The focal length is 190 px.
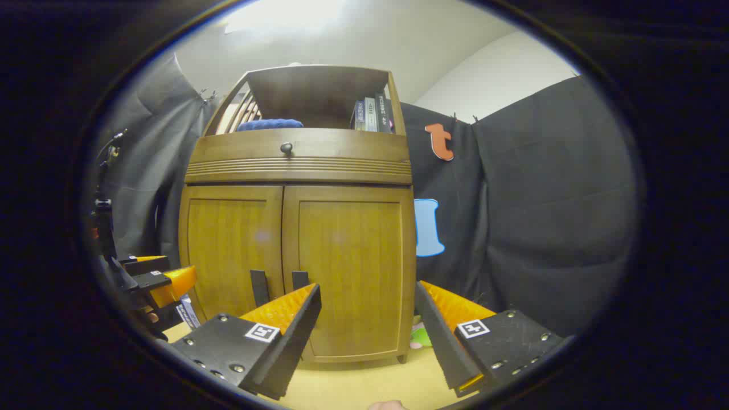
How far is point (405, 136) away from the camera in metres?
0.444

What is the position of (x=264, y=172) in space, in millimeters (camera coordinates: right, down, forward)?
(-218, -90, 343)

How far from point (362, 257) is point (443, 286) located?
0.747 metres

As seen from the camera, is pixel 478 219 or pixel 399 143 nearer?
pixel 399 143

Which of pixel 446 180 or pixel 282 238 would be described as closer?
pixel 282 238

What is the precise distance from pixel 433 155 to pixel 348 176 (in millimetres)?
786

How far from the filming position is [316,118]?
0.838 metres

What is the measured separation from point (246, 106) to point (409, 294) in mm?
1017

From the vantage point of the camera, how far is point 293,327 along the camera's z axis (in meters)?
0.082

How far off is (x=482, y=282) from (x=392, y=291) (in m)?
0.906

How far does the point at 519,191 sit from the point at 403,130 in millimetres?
852

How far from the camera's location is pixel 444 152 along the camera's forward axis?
39.32 inches

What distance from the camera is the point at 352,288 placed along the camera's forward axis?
34.8 centimetres

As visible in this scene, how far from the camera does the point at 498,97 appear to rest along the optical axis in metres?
1.007

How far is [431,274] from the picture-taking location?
2.773 ft

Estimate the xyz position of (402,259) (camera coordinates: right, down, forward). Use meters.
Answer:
(0.081, 0.123, 0.376)

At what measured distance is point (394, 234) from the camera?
0.387 m

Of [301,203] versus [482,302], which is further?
[482,302]

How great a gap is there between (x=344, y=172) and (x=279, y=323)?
1.134 ft

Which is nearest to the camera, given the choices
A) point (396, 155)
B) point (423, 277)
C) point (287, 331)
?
point (287, 331)

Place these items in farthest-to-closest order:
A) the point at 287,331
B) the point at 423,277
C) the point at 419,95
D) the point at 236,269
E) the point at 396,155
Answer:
the point at 419,95
the point at 423,277
the point at 396,155
the point at 236,269
the point at 287,331

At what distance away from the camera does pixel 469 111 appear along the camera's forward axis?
134.0cm

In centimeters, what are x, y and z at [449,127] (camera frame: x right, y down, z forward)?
(59.3, -65.9, 107.3)
